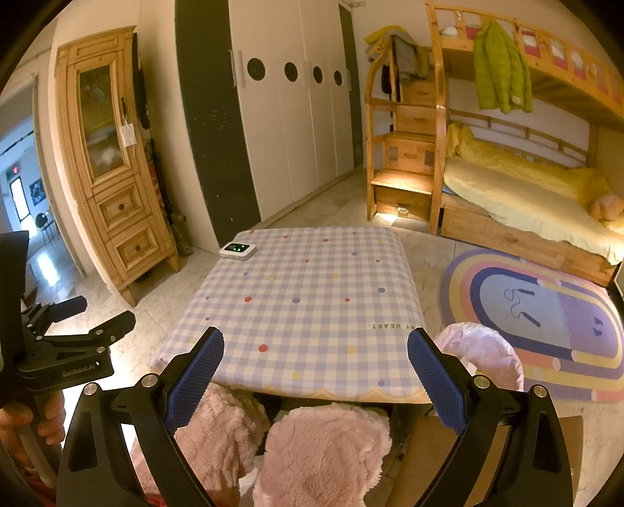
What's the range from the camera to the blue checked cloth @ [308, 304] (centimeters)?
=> 43.2 cm.
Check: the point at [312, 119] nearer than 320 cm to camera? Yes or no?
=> Yes.
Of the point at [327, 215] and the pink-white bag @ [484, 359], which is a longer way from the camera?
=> The point at [327, 215].
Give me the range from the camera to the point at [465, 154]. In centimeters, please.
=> 161.9 cm.
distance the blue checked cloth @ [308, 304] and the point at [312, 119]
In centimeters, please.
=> 183.0 cm.
